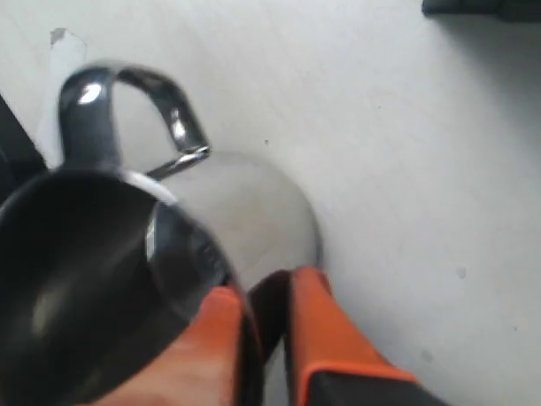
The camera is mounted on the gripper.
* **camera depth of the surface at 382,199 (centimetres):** 15.9
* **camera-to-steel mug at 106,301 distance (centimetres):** 15.1
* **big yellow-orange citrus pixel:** No big yellow-orange citrus in view.
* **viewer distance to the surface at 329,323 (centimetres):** 8.8
